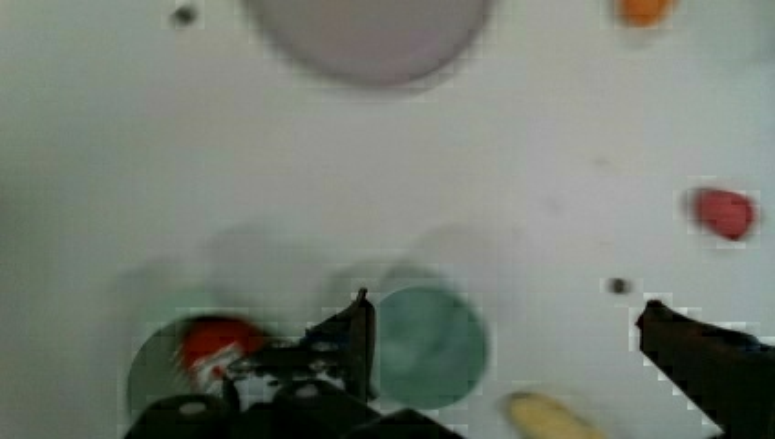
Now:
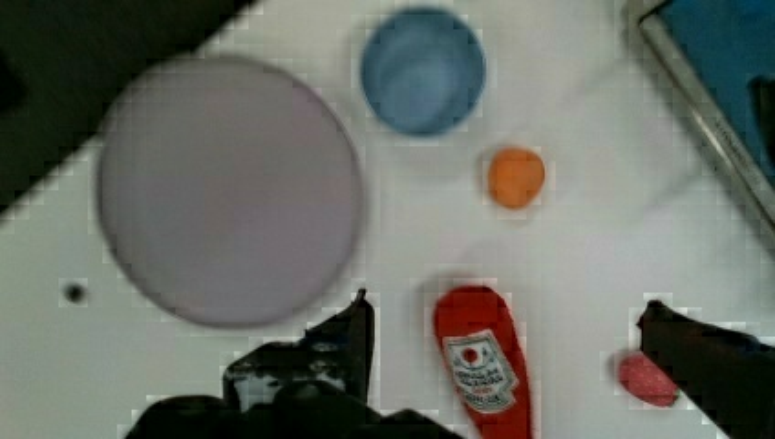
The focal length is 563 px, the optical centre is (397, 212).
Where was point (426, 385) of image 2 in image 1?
out of view
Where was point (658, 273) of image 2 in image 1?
out of view
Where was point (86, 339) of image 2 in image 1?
out of view
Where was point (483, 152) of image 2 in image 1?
hidden
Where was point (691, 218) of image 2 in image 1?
out of view
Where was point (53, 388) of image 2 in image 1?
out of view
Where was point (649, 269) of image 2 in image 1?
out of view
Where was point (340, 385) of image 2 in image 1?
on the gripper
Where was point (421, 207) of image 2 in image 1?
hidden
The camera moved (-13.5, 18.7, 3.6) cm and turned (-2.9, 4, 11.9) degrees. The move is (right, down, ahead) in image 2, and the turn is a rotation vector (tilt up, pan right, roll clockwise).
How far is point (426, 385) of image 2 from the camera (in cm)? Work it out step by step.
Same point in image 1: out of view, so can't triangulate
Estimated depth ≈ 52.7 cm
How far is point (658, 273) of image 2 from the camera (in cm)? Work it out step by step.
Same point in image 1: out of view, so can't triangulate
Estimated depth ≈ 53.3 cm
